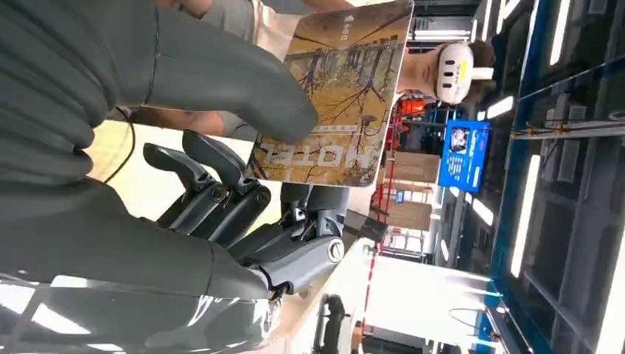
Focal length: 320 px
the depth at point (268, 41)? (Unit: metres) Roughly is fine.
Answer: 1.14
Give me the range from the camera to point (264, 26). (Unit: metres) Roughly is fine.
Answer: 1.13
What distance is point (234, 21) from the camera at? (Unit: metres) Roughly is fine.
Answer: 1.03
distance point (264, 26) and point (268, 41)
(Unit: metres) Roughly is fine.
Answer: 0.05
